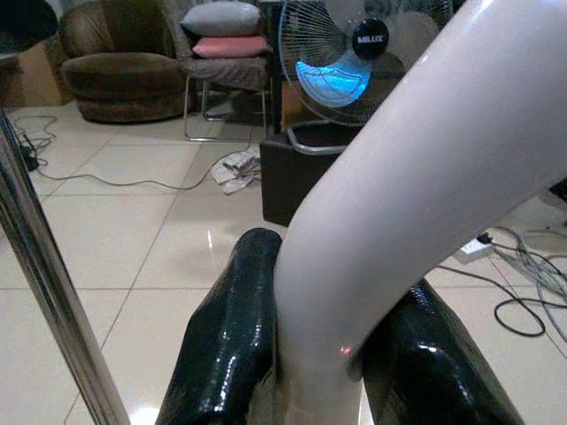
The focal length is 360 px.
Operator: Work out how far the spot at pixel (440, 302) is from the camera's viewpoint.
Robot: I'd estimate 6.6 centimeters.
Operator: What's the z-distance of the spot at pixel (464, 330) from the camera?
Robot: Somewhere near 6.2 centimeters.
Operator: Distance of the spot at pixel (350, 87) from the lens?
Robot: The depth is 92.6 centimeters.
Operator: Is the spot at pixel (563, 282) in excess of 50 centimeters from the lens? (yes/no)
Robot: yes
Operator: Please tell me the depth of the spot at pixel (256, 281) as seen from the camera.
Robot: The camera is 6.3 centimeters from the spot at pixel (256, 281).
